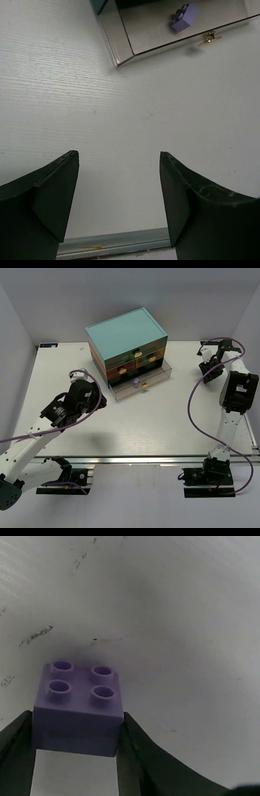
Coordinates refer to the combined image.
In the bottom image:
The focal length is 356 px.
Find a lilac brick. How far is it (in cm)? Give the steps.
Pixel: (77, 703)
Edges: (35, 702), (122, 713)
Size in the image = √((122 - 35)² + (713 - 702)²) = 88 px
Actual size ≈ 3.1 cm
Depth = focal length · actual size / size in the image = 356 · 3.1 / 88 = 12.5 cm
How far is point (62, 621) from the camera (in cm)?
14.0
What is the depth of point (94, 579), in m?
0.13
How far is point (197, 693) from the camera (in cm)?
15.6
